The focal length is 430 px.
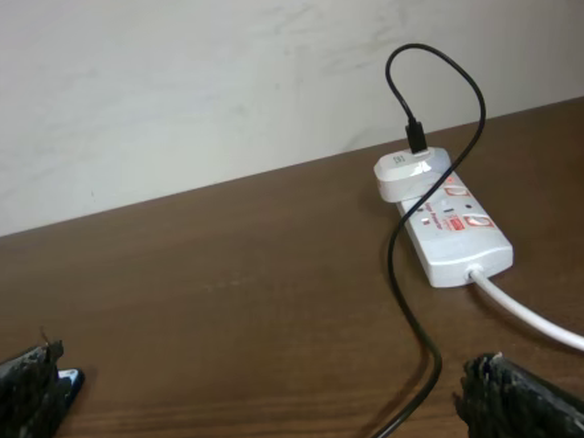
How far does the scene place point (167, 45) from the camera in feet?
1.79

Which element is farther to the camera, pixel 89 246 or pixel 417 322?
pixel 89 246

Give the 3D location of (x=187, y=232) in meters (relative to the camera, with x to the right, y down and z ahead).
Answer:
(-0.133, 0.017, 0.537)

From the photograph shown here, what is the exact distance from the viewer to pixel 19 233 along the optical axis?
682 millimetres

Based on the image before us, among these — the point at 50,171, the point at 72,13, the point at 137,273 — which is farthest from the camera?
the point at 50,171

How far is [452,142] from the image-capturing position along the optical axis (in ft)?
1.83

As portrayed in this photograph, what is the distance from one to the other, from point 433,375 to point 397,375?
22 mm

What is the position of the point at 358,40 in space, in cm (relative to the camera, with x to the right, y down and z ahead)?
(8.3, -22.5, 54.3)

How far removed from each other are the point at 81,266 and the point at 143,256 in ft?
0.29

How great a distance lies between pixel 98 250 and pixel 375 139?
407mm

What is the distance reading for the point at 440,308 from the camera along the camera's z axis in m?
0.33

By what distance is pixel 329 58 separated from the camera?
21.83 inches

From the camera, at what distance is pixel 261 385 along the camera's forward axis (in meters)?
0.31

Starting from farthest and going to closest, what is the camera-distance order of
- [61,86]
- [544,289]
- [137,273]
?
[61,86] → [137,273] → [544,289]

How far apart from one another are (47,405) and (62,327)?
39.3cm

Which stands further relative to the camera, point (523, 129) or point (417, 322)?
point (523, 129)

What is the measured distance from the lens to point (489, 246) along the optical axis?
339 millimetres

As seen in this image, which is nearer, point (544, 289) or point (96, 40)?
point (544, 289)

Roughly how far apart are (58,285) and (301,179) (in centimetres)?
33.2

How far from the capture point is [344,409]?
0.28 metres

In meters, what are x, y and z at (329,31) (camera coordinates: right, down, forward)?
(0.046, -0.236, 0.538)

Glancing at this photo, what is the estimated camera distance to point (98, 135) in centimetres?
60.3

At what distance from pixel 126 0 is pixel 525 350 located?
55.5cm
